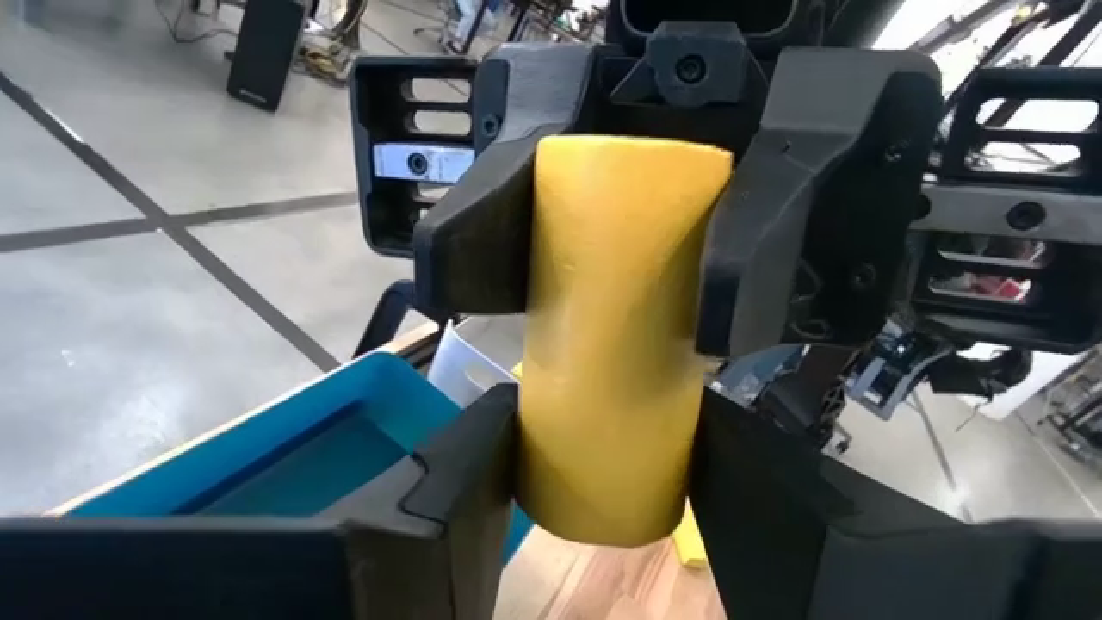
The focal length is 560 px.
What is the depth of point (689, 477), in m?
0.094
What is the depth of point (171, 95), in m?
2.520
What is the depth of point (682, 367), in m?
0.084
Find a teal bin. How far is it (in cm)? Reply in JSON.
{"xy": [272, 467], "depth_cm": 40.1}
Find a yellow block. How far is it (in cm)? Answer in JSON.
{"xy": [629, 190], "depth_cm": 7.6}
